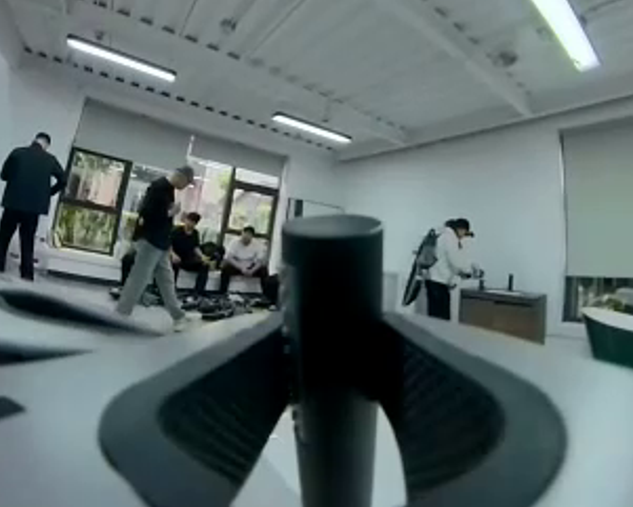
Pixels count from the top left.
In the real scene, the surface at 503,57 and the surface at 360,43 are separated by 126.8 cm, point to point.
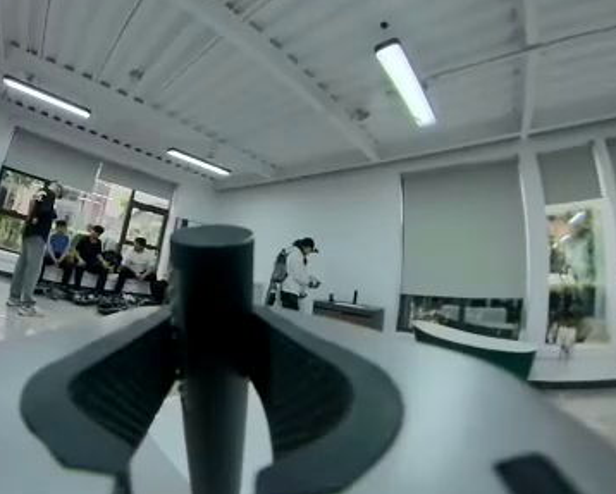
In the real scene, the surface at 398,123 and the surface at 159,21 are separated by 284.9 cm, point to point.
